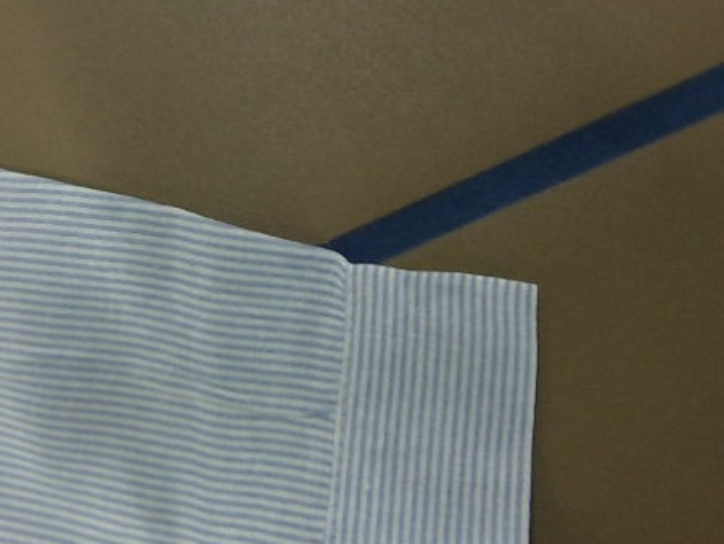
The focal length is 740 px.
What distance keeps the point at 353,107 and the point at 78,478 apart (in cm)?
11.7

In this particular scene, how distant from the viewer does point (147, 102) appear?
0.190 meters

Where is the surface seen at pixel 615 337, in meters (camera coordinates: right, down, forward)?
(0.057, 0.015, 0.175)

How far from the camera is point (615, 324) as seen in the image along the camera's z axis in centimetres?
17.5

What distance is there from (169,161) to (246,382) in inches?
2.36

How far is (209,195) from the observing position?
0.615 feet

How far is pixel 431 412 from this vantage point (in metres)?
0.177

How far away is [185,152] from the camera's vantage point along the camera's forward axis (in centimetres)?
18.9

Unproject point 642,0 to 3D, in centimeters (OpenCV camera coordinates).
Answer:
(6.5, -6.3, 17.4)

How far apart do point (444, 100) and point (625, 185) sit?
0.151 ft

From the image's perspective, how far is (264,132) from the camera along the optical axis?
186 millimetres

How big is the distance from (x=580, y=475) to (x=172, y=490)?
97 millimetres

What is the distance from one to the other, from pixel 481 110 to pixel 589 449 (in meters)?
0.082

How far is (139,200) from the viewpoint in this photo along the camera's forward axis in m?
0.189

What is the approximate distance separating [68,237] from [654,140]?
5.75 inches

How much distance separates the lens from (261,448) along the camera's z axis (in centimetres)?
18.3

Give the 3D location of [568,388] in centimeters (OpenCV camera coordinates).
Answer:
(4.7, 2.7, 17.6)

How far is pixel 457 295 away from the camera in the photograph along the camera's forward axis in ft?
0.581
